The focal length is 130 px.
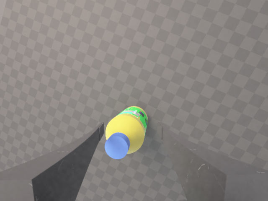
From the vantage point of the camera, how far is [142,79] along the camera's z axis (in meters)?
0.29

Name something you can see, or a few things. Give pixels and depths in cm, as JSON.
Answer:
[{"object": "bottle", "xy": [126, 132], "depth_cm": 17.6}]

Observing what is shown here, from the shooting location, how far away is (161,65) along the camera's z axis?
28.0 cm

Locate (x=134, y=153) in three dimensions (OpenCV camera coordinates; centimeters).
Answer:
(0.1, 12.9, 31.0)

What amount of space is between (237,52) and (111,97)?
0.909ft

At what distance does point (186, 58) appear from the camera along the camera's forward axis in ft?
0.89

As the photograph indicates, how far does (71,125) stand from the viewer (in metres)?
0.33

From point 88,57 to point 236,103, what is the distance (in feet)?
1.11

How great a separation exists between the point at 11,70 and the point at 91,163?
0.32m

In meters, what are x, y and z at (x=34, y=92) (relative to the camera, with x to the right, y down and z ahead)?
(-0.260, -0.020, 0.337)

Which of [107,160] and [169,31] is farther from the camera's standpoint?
[107,160]

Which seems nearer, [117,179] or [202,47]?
[202,47]

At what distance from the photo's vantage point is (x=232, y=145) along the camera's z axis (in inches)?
10.73

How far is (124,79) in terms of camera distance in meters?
0.29

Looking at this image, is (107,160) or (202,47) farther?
(107,160)

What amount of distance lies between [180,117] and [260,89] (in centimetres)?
16.2

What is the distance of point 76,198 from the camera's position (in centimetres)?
34.8

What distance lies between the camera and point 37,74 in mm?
330
